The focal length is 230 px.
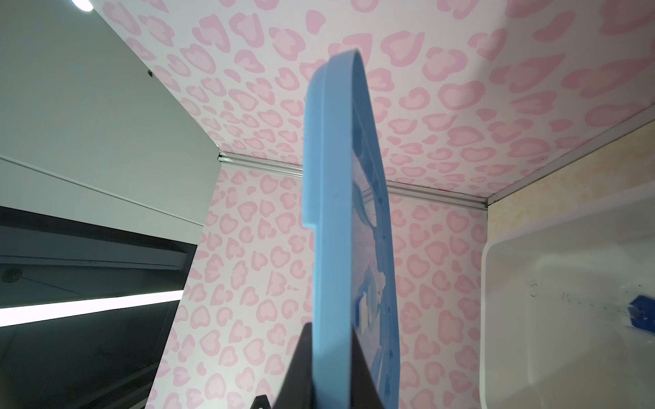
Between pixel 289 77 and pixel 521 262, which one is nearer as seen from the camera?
pixel 521 262

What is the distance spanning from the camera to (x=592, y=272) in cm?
32.1

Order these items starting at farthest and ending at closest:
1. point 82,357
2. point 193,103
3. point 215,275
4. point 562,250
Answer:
point 82,357
point 215,275
point 193,103
point 562,250

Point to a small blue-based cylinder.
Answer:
(643,315)

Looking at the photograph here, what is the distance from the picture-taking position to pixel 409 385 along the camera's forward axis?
666 mm

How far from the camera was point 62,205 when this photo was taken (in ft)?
4.267

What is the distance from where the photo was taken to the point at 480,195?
73.8 cm

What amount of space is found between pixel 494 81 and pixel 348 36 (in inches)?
9.68

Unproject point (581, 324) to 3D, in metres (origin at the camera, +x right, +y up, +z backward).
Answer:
(0.357, -0.156, -0.318)

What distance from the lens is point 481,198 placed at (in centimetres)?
74.8

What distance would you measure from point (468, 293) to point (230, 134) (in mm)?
900

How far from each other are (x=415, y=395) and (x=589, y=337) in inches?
19.57

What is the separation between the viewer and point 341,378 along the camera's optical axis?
6.3 cm

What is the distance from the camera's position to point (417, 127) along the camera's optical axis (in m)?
0.517

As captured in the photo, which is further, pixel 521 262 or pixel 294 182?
pixel 294 182

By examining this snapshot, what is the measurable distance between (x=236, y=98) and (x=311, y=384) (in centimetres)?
64.1

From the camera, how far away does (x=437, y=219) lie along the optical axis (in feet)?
2.549

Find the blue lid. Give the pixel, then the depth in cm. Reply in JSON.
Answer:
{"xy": [333, 177], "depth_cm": 7.1}

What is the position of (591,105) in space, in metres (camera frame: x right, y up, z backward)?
(0.424, 0.150, -0.364)
